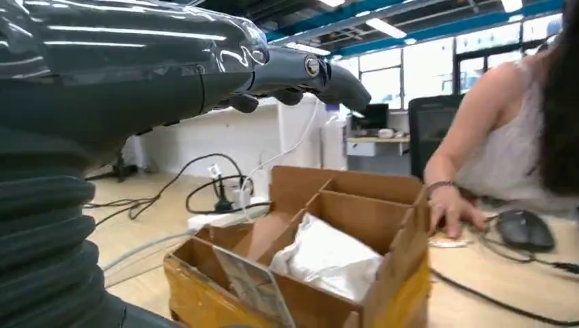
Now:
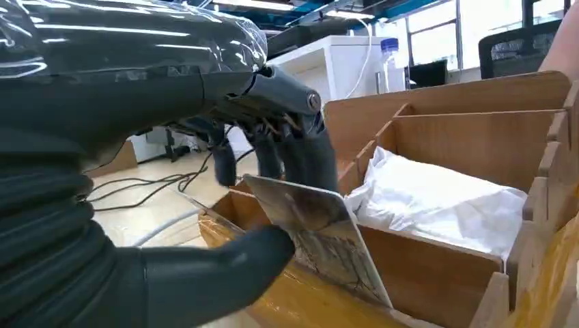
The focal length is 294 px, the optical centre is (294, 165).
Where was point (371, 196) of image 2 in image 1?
[297, 252]
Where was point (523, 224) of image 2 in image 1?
[373, 282]
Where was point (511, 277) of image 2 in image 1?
[360, 314]
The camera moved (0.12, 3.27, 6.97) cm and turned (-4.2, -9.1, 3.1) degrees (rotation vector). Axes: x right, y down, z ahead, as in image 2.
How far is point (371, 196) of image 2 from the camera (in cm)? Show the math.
Same point in image 1: (297, 252)
Lens distortion: small
With the camera's turn undone = (297, 252) rotated by (4.2, 9.1, -3.1) degrees = (348, 229)
Parallax in y = 229 - 196 = 33 px
Pixels from centre = 229 - 165 = 64 px
Depth = (focal length × move down - pixels from centre × move ahead) / parallax = (294 × 3.27 - 64 × 6.97) / 33 = (961.38 - 446.08) / 33 = 515.3 / 33 = 15.6 cm
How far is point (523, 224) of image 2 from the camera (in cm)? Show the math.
Same point in image 1: (373, 282)
Lens distortion: small
With the camera's turn undone = (373, 282) rotated by (4.2, 9.1, -3.1) degrees = (429, 258)
Parallax in x = 429 - 523 = -94 px
Pixels from centre = 429 - 294 = 135 px
Depth = (focal length × move right - pixels from centre × move ahead) / parallax = (294 × 0.12 - 135 × 6.97) / (-94) = (35.28 - 940.95) / (-94) = -905.67 / (-94) = 9.6 cm
